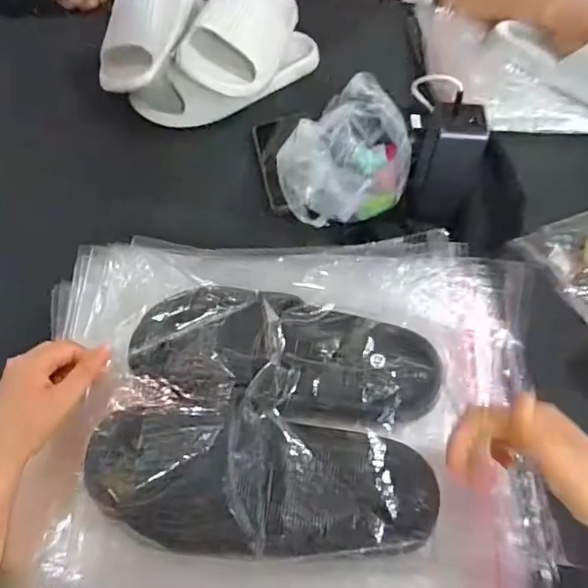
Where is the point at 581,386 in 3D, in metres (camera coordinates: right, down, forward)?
(0.259, 0.085, 0.453)

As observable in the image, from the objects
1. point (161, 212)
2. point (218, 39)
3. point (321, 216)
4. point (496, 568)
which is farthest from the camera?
point (161, 212)

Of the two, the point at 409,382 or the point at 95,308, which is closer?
the point at 409,382

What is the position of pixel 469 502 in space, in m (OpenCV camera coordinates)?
(0.131, 0.157, 0.368)

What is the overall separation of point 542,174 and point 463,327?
0.346m

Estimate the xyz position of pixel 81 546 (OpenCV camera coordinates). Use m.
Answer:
(-0.158, 0.187, 0.351)

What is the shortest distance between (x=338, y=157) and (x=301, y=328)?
262mm

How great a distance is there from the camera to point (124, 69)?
0.661 m

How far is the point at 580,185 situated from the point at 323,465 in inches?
21.60

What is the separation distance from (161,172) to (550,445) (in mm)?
593

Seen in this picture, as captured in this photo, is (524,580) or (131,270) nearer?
(524,580)

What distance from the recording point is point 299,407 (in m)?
0.360

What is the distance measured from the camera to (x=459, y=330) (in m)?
0.448

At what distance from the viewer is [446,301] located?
0.451m

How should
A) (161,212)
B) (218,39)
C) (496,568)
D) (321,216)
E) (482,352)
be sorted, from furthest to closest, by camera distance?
(161,212)
(218,39)
(321,216)
(482,352)
(496,568)

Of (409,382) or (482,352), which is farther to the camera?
(482,352)

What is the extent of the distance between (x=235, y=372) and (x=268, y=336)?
0.132 ft

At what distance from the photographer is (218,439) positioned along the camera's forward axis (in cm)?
33.5

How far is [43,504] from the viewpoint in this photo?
38.9cm

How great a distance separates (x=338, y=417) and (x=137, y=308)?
21.3 centimetres

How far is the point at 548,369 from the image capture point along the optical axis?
1.557 ft

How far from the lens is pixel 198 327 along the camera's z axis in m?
0.394

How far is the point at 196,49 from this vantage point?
0.616m
